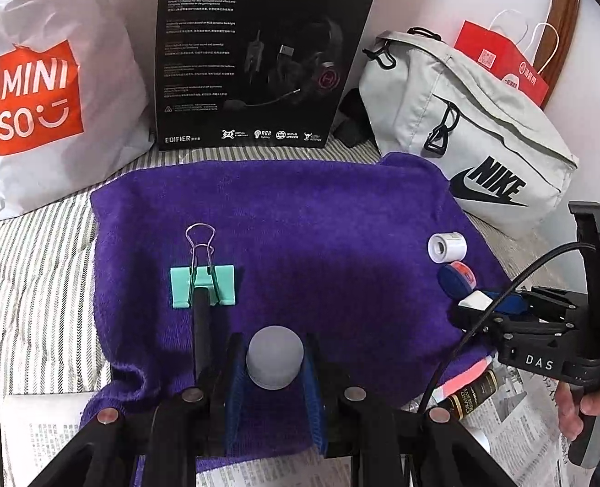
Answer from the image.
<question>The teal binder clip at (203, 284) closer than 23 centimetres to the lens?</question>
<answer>Yes.</answer>
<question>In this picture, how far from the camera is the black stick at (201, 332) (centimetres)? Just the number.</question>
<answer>14.0</answer>
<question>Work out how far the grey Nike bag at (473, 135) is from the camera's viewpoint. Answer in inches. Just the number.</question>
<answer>11.0</answer>
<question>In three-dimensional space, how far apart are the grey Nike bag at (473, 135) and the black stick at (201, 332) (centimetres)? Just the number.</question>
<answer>35.3</answer>
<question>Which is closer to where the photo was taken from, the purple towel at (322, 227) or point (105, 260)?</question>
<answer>point (105, 260)</answer>
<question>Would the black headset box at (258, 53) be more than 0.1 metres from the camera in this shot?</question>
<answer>Yes.</answer>
